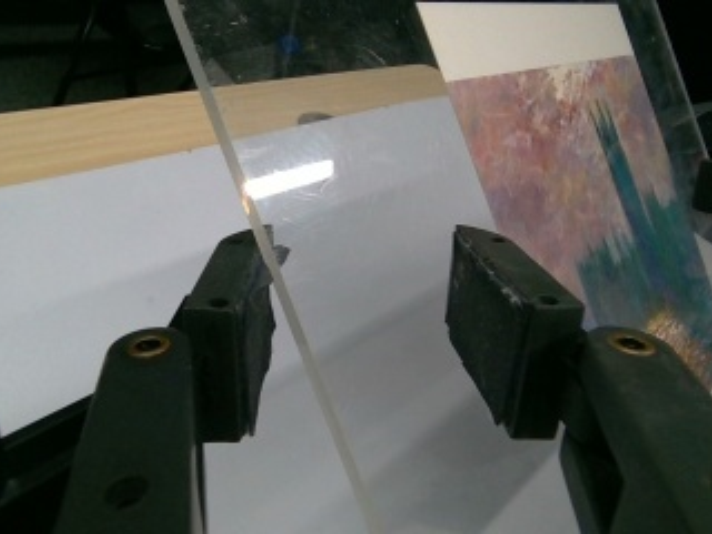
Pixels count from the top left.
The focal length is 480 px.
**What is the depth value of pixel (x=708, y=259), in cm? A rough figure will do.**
22 centimeters

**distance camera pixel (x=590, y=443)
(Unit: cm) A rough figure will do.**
7 centimeters

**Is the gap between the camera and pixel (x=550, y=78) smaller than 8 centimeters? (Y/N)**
N

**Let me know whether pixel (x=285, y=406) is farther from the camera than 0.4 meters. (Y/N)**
N

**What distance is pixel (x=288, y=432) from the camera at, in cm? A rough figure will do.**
23 centimeters

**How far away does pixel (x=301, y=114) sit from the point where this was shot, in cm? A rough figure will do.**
11 centimeters

